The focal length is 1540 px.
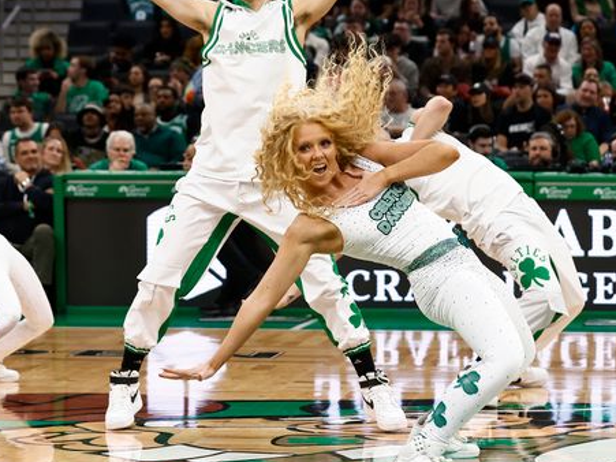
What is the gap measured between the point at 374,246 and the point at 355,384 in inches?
112

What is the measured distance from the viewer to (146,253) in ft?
40.0

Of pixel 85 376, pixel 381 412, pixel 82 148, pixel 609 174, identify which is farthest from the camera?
pixel 82 148

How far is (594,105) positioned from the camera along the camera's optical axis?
45.0 ft

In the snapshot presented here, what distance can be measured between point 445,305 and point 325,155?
2.32ft

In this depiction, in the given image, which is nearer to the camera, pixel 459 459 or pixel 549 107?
pixel 459 459

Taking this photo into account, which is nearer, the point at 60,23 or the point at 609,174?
the point at 609,174

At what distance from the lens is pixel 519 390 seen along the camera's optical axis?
8.16m

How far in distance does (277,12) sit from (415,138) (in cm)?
87

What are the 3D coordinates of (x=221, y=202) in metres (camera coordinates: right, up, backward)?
(-0.39, 0.13, -7.00)

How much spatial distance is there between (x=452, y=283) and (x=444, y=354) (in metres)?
4.11

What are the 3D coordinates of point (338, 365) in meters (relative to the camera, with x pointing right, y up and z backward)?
(0.18, -0.80, -9.22)

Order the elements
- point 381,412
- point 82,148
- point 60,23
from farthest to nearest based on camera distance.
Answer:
point 60,23 → point 82,148 → point 381,412

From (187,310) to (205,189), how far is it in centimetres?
539

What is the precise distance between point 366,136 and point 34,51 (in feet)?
37.4

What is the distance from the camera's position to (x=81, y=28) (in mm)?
17978

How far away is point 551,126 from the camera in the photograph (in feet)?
41.3

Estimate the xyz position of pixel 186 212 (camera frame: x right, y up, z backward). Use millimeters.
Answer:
(-550, 84, -7036)

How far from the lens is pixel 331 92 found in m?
5.78

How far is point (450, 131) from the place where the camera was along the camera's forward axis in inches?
534

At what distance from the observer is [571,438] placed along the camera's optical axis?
663 cm

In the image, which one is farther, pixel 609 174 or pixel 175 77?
pixel 175 77

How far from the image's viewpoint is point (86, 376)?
8.85 metres
